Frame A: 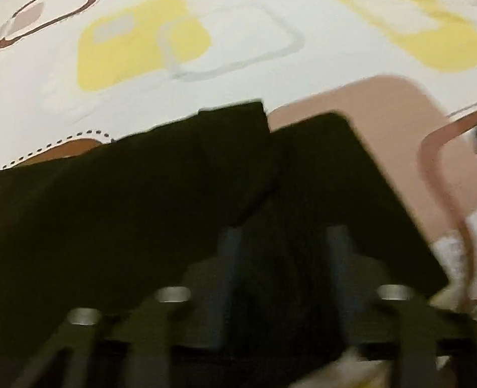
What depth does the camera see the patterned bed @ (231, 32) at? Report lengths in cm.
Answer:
34.7 centimetres
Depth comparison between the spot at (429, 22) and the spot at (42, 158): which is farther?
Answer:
The spot at (429, 22)
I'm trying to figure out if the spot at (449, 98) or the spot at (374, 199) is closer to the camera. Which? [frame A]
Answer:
The spot at (374, 199)
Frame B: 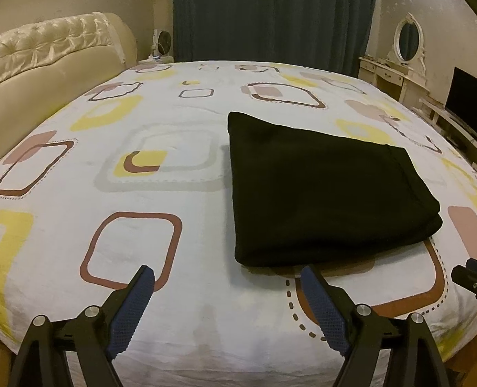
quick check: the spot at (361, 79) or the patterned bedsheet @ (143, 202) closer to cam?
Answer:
The patterned bedsheet @ (143, 202)
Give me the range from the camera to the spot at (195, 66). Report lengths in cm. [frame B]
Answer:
111.5 centimetres
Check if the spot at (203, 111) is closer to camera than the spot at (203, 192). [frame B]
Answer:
No
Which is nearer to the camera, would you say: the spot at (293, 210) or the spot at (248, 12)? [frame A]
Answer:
The spot at (293, 210)
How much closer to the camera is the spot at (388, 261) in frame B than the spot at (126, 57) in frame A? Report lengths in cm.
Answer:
14.6 centimetres
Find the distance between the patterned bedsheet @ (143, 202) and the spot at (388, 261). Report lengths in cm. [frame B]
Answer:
31.1 centimetres
